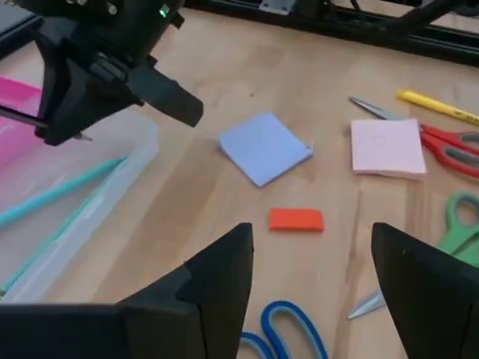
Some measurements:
<question>If the fingers spread to 6 inches, is the pink notepad at (385,140) narrow enough for them?</question>
<answer>yes</answer>
<question>Which way does the pink notepad at (385,140) need to move, left or right, to be horizontally centred in the photo?</question>
<answer>left</answer>
<question>Imagine someone sliding the blue notepad at (260,145) over to the pink notepad at (385,140). Right or left, in the image?</question>
<answer>right</answer>
<question>The orange eraser is where the pink notepad at (385,140) has to end up. Which way does it move, left or right?</question>
<answer>left</answer>
<question>Which way does the blue notepad at (260,145) have to go in the picture to reach the orange eraser? Up or down?</question>
<answer>down</answer>
